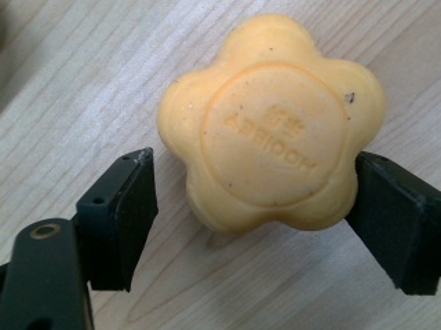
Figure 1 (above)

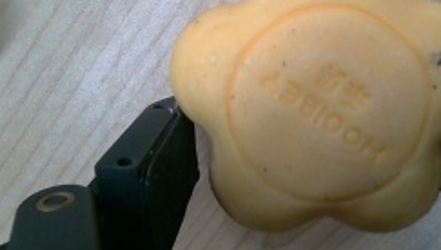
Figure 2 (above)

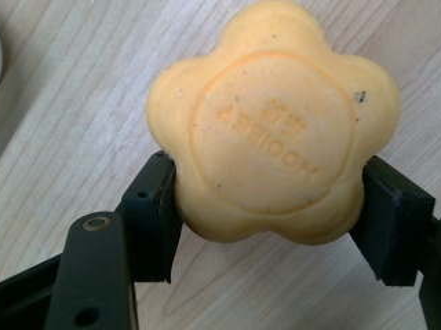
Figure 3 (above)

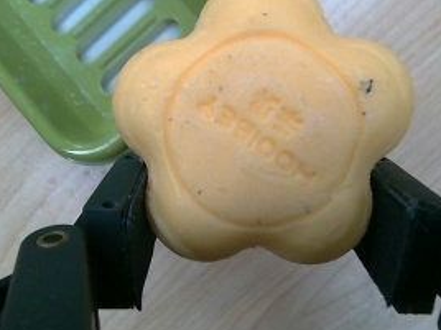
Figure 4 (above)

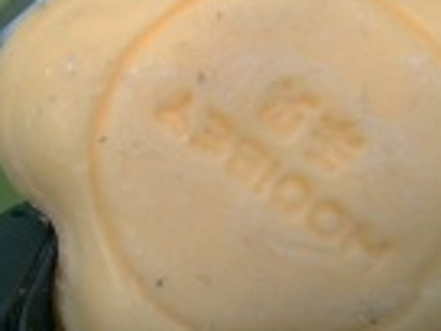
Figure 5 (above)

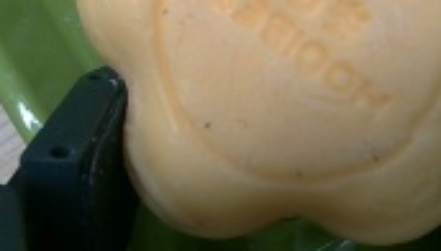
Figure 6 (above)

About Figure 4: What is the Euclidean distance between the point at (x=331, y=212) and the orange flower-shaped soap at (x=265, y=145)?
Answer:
0.018 metres
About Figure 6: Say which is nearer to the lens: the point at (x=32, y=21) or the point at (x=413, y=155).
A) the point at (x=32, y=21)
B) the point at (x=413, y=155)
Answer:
B)
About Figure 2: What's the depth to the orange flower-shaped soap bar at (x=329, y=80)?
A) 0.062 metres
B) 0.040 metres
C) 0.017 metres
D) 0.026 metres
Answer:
A)
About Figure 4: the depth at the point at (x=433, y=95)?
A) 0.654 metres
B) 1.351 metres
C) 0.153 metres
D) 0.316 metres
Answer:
C)
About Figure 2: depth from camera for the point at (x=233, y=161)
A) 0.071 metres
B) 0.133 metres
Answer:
A)
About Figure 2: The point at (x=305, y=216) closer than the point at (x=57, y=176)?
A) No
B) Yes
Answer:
B)
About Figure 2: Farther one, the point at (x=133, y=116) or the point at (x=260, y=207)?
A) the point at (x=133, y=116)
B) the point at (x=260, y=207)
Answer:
A)
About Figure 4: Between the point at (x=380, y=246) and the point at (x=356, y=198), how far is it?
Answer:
0.018 metres
